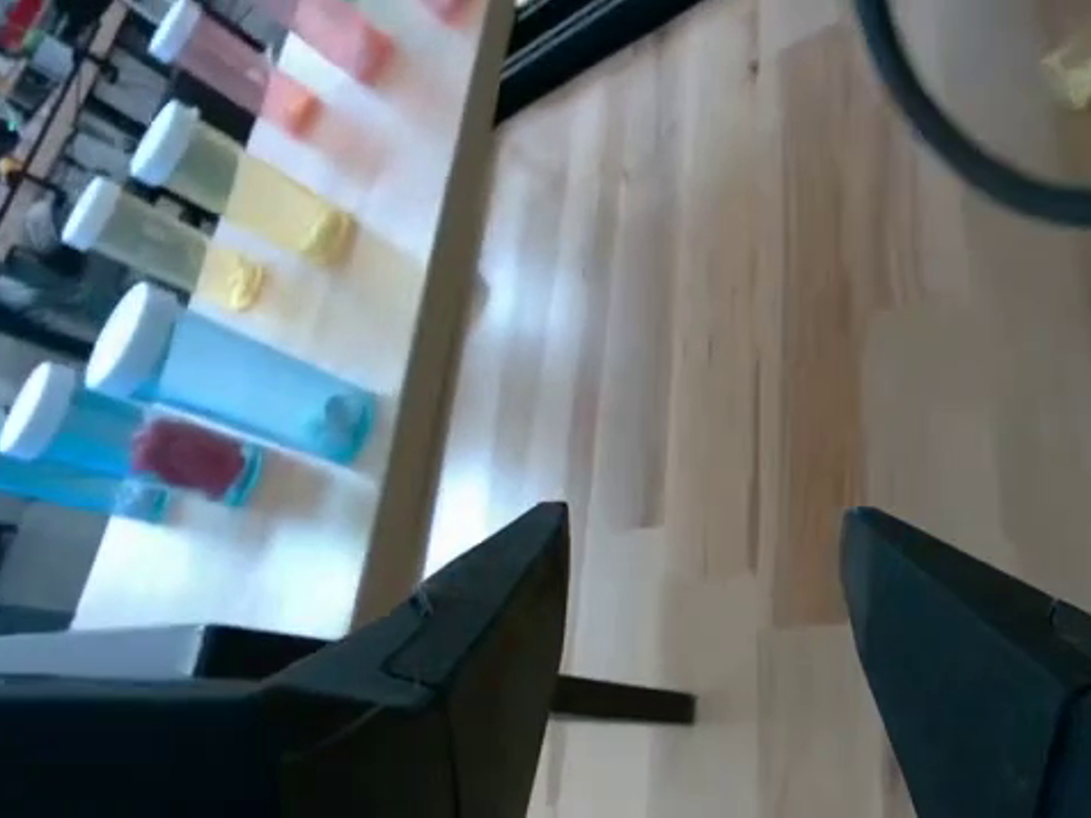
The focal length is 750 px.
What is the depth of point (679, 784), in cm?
26.1
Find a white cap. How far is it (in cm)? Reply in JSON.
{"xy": [134, 335], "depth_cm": 15.8}
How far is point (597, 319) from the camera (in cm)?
38.3
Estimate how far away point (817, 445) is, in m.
0.28
